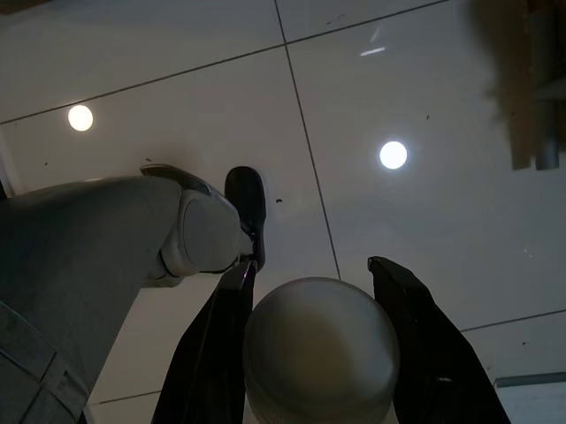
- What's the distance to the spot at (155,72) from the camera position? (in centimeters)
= 60.3
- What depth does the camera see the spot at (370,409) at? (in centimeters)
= 7.2
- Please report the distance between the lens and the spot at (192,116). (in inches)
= 24.0
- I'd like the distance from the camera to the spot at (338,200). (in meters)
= 0.615
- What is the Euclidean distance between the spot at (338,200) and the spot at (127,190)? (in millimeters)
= 446
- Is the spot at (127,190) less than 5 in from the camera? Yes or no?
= No.
